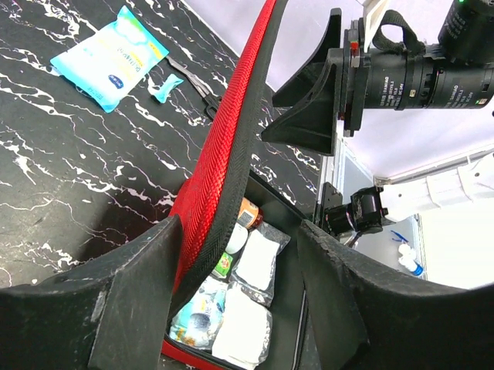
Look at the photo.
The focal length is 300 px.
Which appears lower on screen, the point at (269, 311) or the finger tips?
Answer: the point at (269, 311)
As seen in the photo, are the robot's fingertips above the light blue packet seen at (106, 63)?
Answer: no
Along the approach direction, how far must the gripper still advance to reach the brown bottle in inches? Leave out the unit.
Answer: 7.4
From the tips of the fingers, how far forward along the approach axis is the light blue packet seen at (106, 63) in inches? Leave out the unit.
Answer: 13.1
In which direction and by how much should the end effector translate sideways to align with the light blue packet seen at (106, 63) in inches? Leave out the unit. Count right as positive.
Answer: -7.7
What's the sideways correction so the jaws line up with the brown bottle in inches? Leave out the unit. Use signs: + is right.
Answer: 0.6
